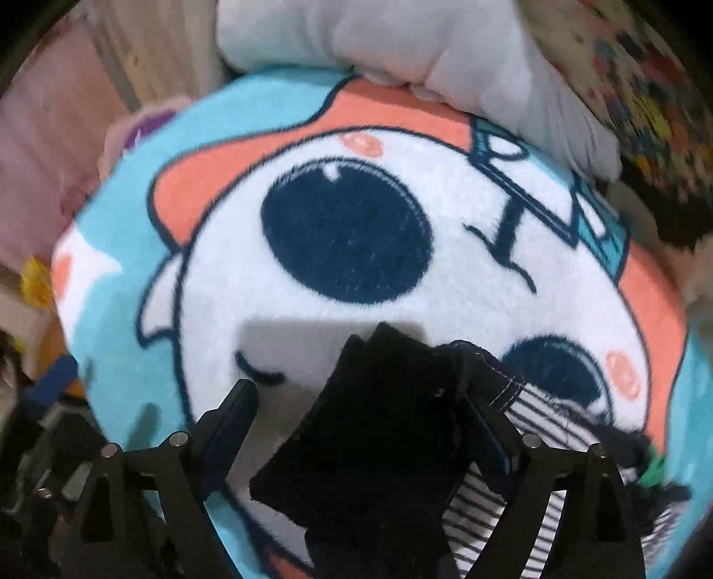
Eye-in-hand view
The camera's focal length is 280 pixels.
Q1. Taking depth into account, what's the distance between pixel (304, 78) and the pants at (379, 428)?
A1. 0.316 m

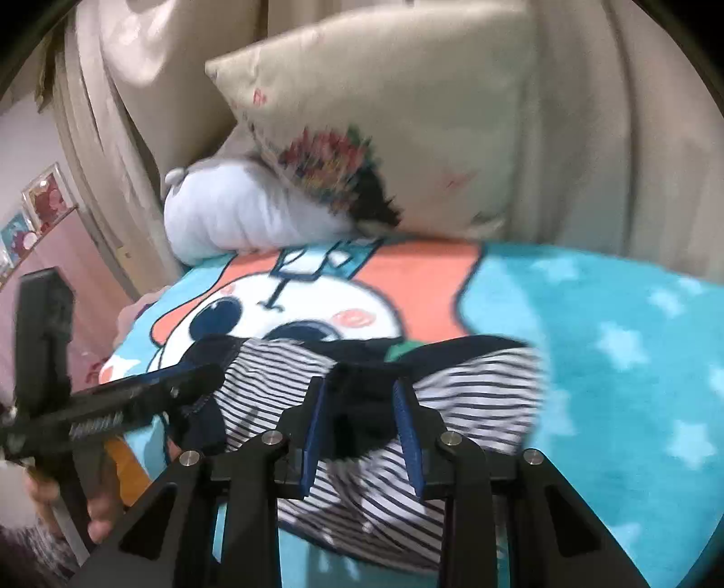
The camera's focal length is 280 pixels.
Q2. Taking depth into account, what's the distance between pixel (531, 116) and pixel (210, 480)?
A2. 0.357 m

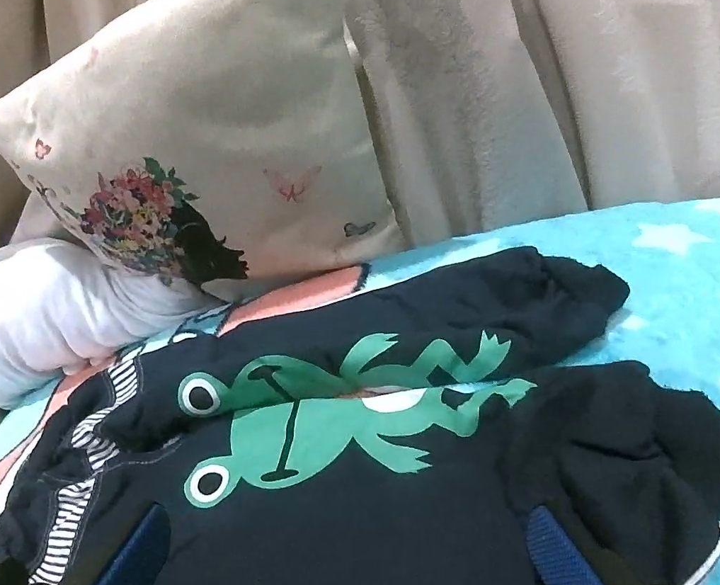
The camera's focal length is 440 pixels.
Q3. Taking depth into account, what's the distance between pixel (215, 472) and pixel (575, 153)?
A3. 0.368 m

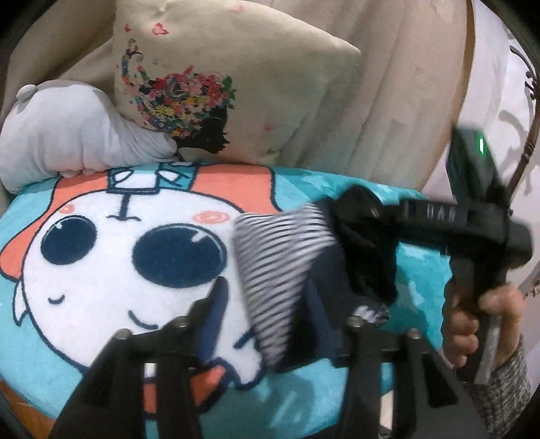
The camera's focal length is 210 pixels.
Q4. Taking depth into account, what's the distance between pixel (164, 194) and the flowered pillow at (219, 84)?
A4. 0.173 m

